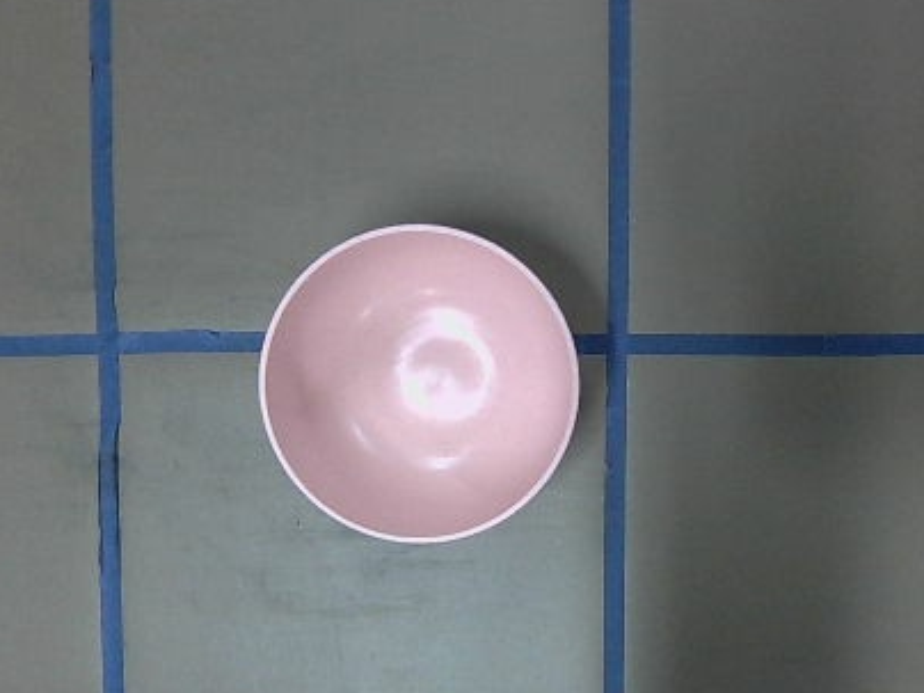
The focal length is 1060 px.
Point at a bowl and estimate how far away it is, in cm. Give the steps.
Location: (421, 383)
Endpoints: (259, 383), (577, 383)
Span in pixels = 577 - 259 = 318 px
Actual span ~ 13.5 cm
Depth = focal length * actual span / span in pixels = 1060 * 13.5 / 318 = 45.0 cm
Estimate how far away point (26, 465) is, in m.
0.50
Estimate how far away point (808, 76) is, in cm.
49.1
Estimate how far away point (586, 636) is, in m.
0.51
